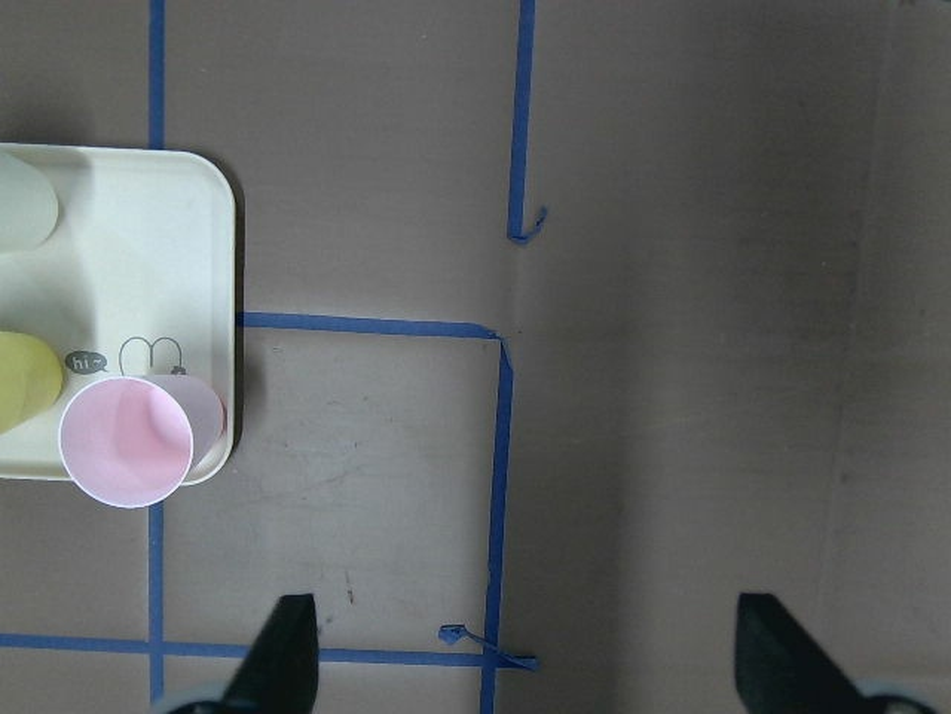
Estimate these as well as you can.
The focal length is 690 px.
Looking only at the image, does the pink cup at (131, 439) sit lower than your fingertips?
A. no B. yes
A
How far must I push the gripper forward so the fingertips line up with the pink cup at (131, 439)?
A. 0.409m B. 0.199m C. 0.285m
C
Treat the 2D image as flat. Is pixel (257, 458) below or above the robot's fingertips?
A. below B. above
B
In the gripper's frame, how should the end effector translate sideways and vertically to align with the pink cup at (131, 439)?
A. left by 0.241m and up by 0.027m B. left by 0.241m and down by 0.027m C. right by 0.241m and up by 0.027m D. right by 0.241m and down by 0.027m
B
